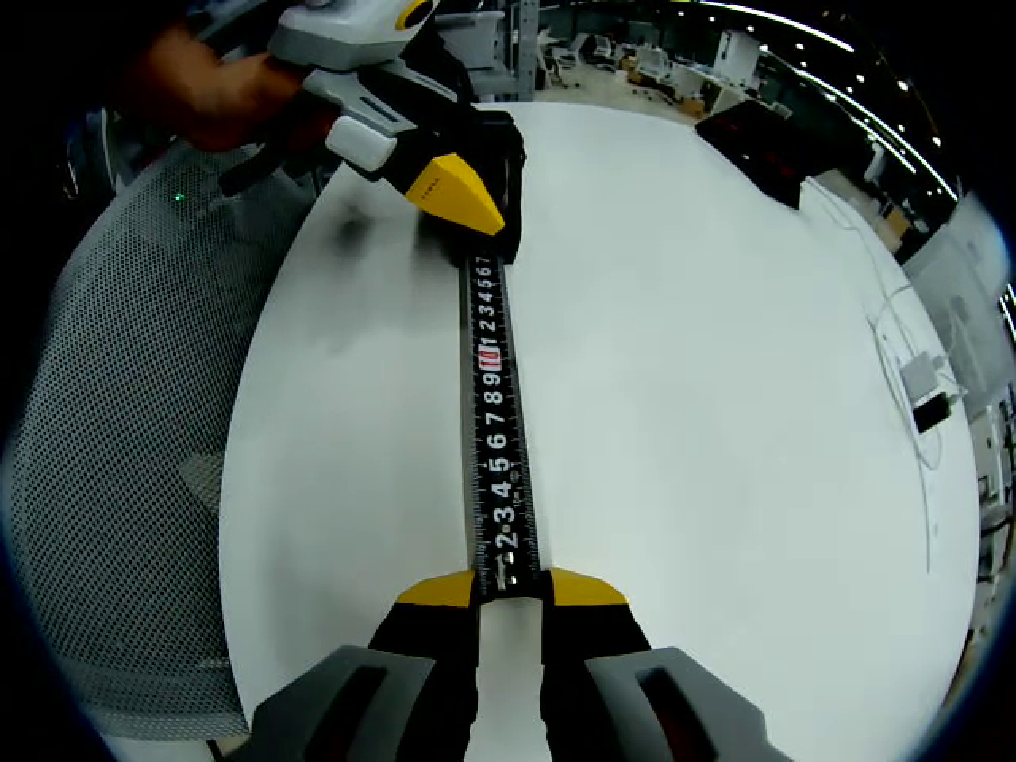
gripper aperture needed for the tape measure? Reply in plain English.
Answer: Probably around 20 millimetres.
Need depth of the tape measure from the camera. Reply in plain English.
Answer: Depth: 108 millimetres.
